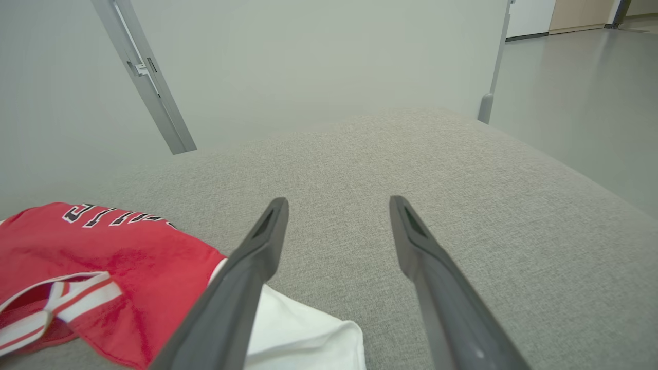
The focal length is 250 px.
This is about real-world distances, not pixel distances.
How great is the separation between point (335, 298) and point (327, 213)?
89 mm

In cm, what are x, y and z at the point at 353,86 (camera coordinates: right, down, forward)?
(7.6, -29.1, 75.2)

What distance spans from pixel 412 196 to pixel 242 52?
602 millimetres

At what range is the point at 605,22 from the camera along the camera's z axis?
2789mm

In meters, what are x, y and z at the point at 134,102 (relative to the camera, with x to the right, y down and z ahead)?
(-0.510, -0.219, 0.655)

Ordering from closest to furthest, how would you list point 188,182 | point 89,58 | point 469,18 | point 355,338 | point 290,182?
point 355,338 < point 290,182 < point 188,182 < point 89,58 < point 469,18

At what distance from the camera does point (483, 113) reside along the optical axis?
889 millimetres

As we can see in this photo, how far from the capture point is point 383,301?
185 millimetres

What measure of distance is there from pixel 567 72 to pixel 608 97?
0.552 m

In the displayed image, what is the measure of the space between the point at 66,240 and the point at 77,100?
0.643m

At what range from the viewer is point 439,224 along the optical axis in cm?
23.4

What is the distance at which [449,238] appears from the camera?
0.723 ft

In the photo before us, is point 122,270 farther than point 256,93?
No

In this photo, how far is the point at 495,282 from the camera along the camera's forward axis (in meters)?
0.187

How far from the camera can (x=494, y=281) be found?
0.188 m

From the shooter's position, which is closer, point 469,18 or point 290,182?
point 290,182

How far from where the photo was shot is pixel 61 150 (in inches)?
26.57

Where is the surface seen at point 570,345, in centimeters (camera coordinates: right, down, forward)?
(15.3, 10.1, 15.2)

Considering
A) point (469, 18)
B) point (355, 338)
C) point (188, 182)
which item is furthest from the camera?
point (469, 18)

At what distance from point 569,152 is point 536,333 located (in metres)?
1.309

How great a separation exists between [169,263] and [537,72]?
2.753 meters

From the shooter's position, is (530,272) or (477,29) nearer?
(530,272)

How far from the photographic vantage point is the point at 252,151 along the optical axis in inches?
15.74
